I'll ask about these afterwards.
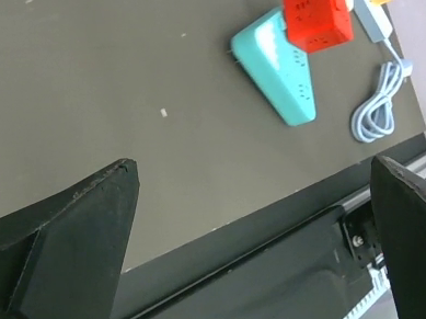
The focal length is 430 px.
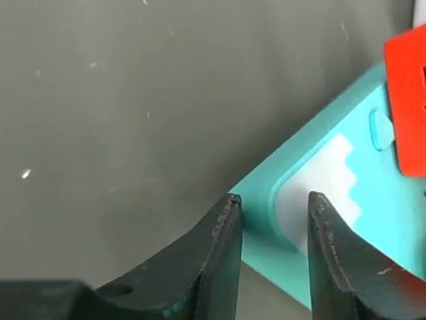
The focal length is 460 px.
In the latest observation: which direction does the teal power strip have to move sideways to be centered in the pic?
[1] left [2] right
1
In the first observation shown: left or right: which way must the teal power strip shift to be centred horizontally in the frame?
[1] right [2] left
2
